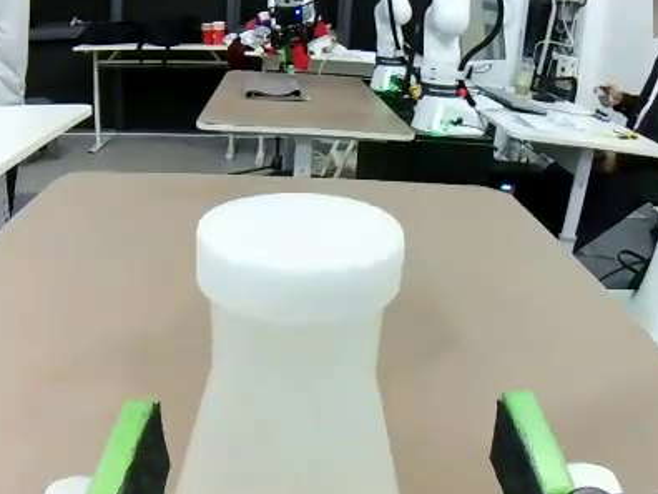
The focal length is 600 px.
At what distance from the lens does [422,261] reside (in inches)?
21.71

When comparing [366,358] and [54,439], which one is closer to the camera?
[366,358]

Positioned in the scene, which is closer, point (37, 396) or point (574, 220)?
point (37, 396)

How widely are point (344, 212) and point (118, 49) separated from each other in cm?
416.7

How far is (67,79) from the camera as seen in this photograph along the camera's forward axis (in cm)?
446.5

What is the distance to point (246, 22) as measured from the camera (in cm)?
459.2

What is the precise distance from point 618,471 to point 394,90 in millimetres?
2222

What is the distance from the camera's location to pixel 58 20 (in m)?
4.46

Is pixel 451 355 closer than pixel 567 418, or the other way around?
pixel 567 418

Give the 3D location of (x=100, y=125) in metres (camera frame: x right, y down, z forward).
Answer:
(-1.852, -0.981, 4.569)

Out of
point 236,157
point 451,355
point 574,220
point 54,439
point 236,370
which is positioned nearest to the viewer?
point 236,370

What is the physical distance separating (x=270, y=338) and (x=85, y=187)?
63.3 cm

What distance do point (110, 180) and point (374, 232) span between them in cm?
64.1

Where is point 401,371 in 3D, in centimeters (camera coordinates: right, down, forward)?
(4.7, 8.2, 38.6)

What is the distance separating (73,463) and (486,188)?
0.63 metres

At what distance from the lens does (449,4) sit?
1504 mm

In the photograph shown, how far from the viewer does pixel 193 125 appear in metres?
4.69

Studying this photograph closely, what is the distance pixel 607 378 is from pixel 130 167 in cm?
384.7

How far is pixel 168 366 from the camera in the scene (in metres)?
0.37

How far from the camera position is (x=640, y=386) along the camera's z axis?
378mm

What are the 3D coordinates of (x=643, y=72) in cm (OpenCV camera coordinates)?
(206.3, -114.2, 345.4)

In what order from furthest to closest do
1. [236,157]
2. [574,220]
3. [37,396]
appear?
[236,157]
[574,220]
[37,396]

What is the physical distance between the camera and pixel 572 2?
4.16 meters
